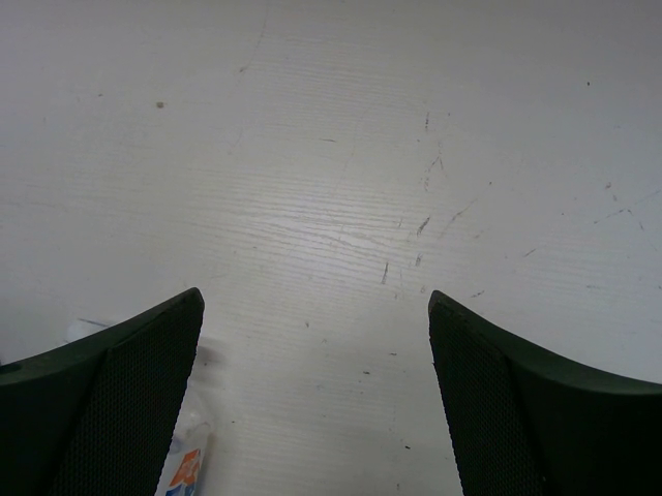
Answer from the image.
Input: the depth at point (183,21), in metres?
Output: 0.344 metres
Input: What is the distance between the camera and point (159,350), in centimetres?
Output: 11.2 centimetres
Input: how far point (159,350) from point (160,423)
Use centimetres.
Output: 2.1 centimetres
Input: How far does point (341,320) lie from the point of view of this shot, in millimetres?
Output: 281 millimetres
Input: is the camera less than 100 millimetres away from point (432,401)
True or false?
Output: false
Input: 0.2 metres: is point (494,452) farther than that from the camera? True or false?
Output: false
